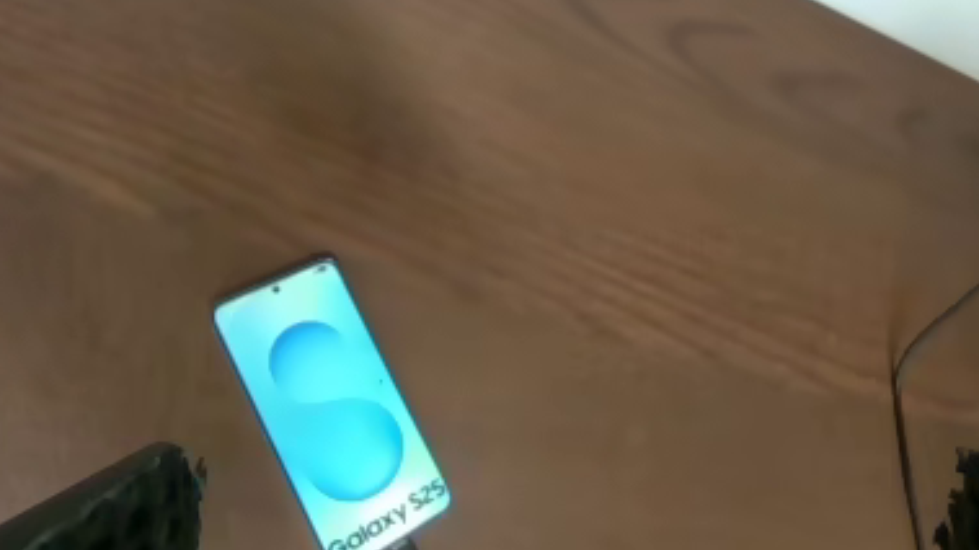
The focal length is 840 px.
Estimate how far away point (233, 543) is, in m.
0.39
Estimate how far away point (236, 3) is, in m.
0.48
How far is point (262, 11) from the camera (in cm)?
49.1
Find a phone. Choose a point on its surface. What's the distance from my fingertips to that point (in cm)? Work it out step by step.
Where the fingertips would meet: at (563, 496), depth ≈ 9.5 cm
Phone: at (316, 378), depth ≈ 42.4 cm
Forward = object depth - fingertip depth = 42.4 - 9.5 = 32.9 cm
Right of the fingertips ≈ -12.8 cm
Down from the fingertips ≈ 5.7 cm
Distance = √(forward² + right² + down²) = √(32.9² + (-12.8)² + 5.7²) = 35.8 cm
